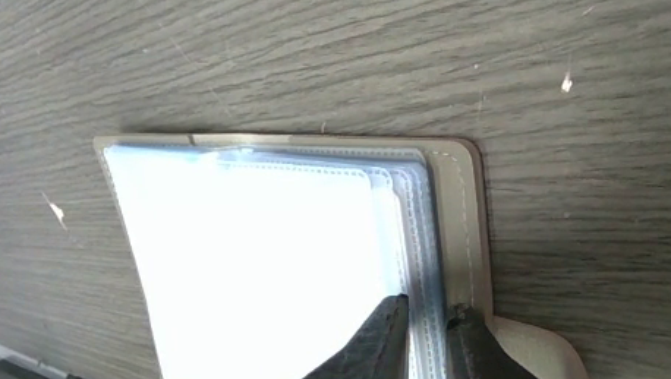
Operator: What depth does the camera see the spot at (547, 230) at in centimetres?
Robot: 12.6 cm.
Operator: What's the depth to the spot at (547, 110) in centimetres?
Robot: 11.9 cm.
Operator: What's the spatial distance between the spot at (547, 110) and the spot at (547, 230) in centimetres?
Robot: 2.5 cm.
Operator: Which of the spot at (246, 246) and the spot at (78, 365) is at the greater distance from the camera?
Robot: The spot at (78, 365).
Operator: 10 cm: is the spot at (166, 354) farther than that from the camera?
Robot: Yes.
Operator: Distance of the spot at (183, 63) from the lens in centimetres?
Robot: 20.5 cm.
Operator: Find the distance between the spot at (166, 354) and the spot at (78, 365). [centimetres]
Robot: 14.2 cm.
